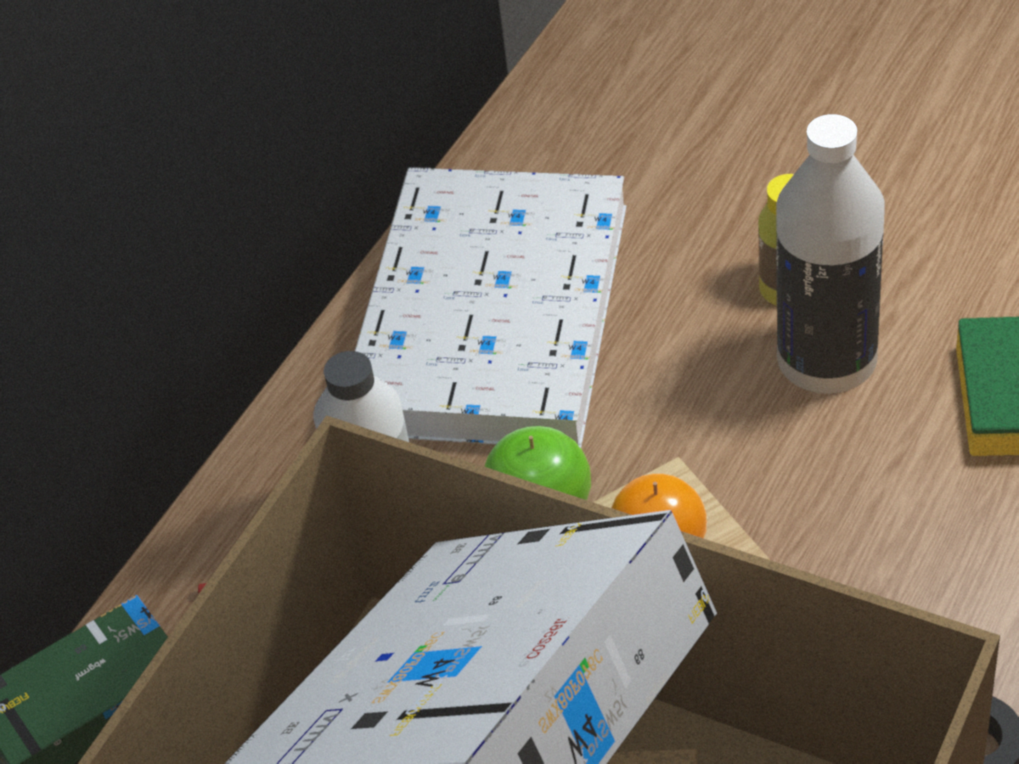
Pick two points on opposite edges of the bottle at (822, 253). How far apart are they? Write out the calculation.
Actual size ≈ 6.7 cm
Opposite edges: (776, 253), (881, 253)
Size in pixels = 881 - 776 = 105 px
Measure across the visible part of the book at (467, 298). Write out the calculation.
Actual size ≈ 16.6 cm
Opposite edges: (376, 281), (603, 324)
Size in pixels = √((603 - 376)² + (324 - 281)²) = 231 px
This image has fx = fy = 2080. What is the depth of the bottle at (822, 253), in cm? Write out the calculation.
Depth = focal length × actual size / size in pixels = 2080 × 6.7 / 105 = 132.7 cm
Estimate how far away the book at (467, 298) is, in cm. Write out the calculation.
Depth = focal length × actual size / size in pixels = 2080 × 16.6 / 231 = 149.5 cm
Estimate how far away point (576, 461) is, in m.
1.32
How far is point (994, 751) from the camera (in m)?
1.19
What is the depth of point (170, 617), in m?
1.33
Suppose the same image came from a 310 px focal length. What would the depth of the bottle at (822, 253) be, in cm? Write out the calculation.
Depth = focal length × actual size / size in pixels = 310 × 6.7 / 105 = 19.8 cm
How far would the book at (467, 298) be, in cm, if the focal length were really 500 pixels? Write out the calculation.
Depth = focal length × actual size / size in pixels = 500 × 16.6 / 231 = 35.9 cm
